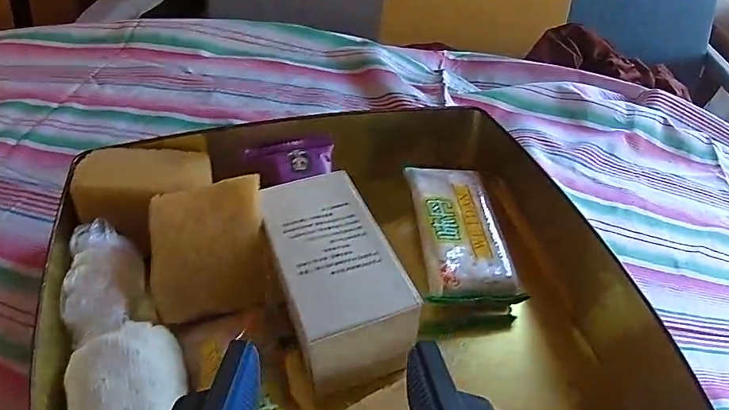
1. How wide should I open the fingers to get around the white box?
(a) 9.4 cm
(b) 5.2 cm
b
2. I'm trying to tell which is farther from the camera, the gold tin or the white box.
(a) the gold tin
(b) the white box
a
3. Using depth, how far is the wrapped snack bar at pixel (463, 237) from the gold tin at pixel (575, 264)?
(a) 7.1 cm
(b) 14.3 cm
a
